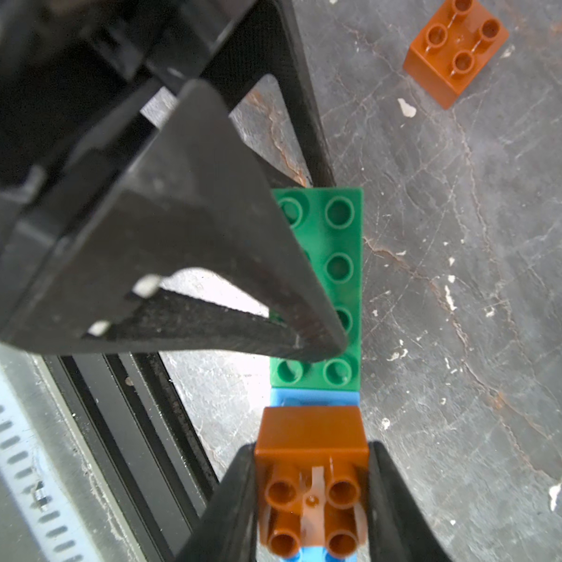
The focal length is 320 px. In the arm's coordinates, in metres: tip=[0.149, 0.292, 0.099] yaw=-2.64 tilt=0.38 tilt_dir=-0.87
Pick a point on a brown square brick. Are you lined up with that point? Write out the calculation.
Brown square brick: at (313, 487)
Spot straight below the gripper: (312, 459)
Gap right in the image ≈ 0.001 m
Gap up in the image ≈ -0.003 m
Image right, in the arm's axes = (cos(yaw), sin(yaw)) = (cos(-2.64), sin(-2.64)) = (-0.877, -0.481)
Image up, in the arm's axes = (-sin(yaw), cos(yaw)) = (0.481, -0.877)
Move = gap right * image right + gap up * image up = 0.001 * (-0.877, -0.481) + (-0.003) * (0.481, -0.877) = (-0.002, 0.002) m
Target = tip + move = (0.149, 0.292) + (-0.002, 0.002) = (0.147, 0.294) m
Distance to move = sqrt((-0.002)^2 + 0.002^2) = 0.003 m
Lined up (within 0.02 m)? 0.003 < 0.02, so yes
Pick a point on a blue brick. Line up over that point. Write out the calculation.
Blue brick: at (315, 400)
Spot straight below the gripper: (312, 459)
Gap right in the image ≈ 0.000 m
Gap up in the image ≈ 0.011 m
Image right, in the arm's axes = (cos(yaw), sin(yaw)) = (cos(-2.64), sin(-2.64)) = (-0.877, -0.481)
Image up, in the arm's axes = (-sin(yaw), cos(yaw)) = (0.481, -0.877)
Move = gap right * image right + gap up * image up = 0.000 * (-0.877, -0.481) + 0.011 * (0.481, -0.877) = (0.005, -0.010) m
Target = tip + move = (0.149, 0.292) + (0.005, -0.010) = (0.154, 0.282) m
Distance to move = sqrt(0.005^2 + (-0.010)^2) = 0.011 m
Lined up to begin with (within 0.02 m)? 0.011 < 0.02, so yes
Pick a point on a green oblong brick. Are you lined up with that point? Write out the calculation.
Green oblong brick: at (336, 273)
Spot straight below the gripper: (312, 459)
Gap right in the image ≈ 0.007 m
Gap up in the image ≈ 0.052 m
Image right, in the arm's axes = (cos(yaw), sin(yaw)) = (cos(-2.64), sin(-2.64)) = (-0.877, -0.481)
Image up, in the arm's axes = (-sin(yaw), cos(yaw)) = (0.481, -0.877)
Move = gap right * image right + gap up * image up = 0.007 * (-0.877, -0.481) + 0.052 * (0.481, -0.877) = (0.019, -0.049) m
Target = tip + move = (0.149, 0.292) + (0.019, -0.049) = (0.168, 0.243) m
Distance to move = sqrt(0.019^2 + (-0.049)^2) = 0.053 m
Lined up (within 0.02 m)? 0.053 >= 0.02, so no
